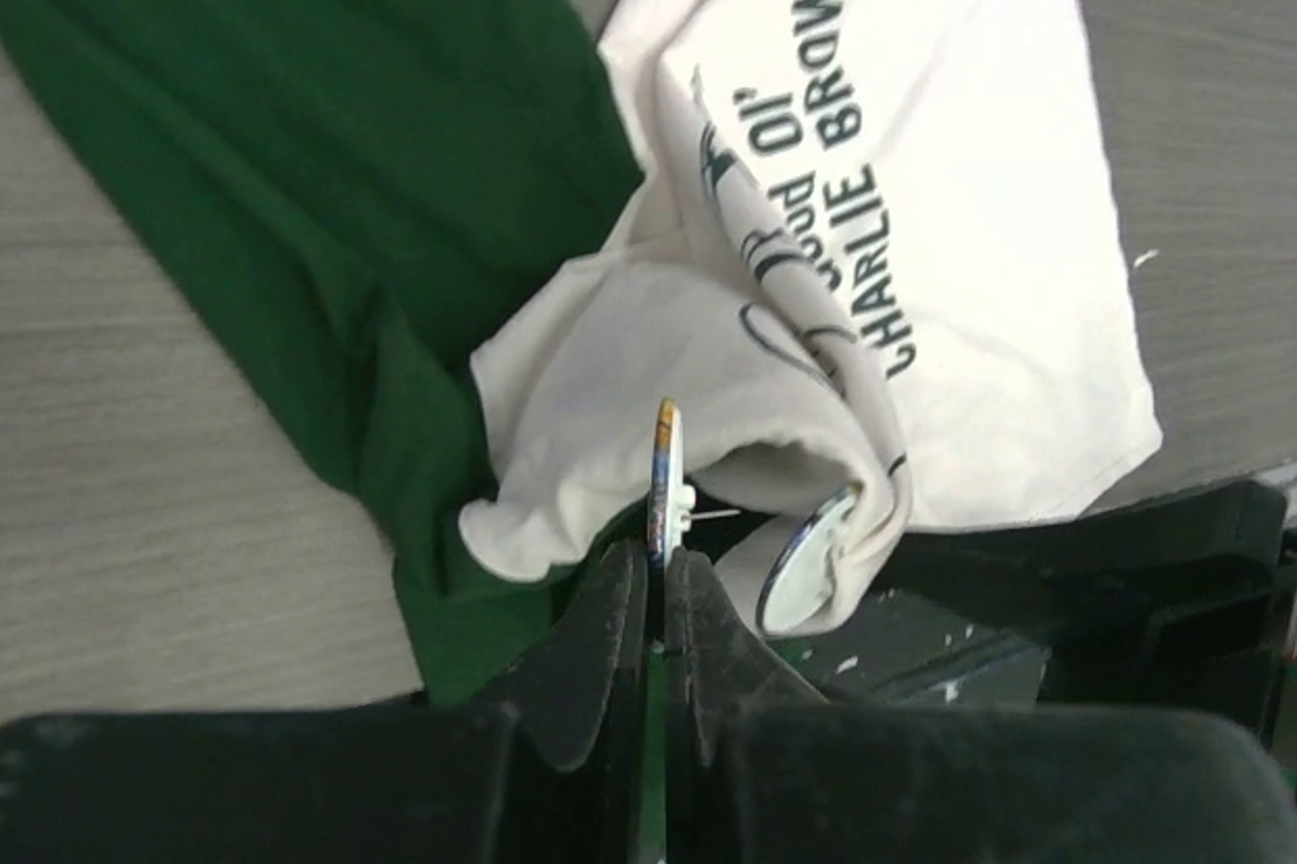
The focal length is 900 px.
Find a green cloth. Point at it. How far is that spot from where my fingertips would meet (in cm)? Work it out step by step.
Where the fingertips would meet: at (646, 559), depth: about 14.9 cm
Green cloth: at (332, 113), depth: about 28.7 cm
Forward = object depth - fingertip depth = 28.7 - 14.9 = 13.8 cm
Right of the fingertips: about -10.4 cm
Down from the fingertips: about -12.6 cm
Total distance = sqrt(forward^2 + right^2 + down^2) = sqrt(13.8^2 + (-10.4)^2 + (-12.6)^2) = 21.4 cm
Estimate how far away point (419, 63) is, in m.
0.302
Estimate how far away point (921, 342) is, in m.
0.446
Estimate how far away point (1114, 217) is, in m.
0.524
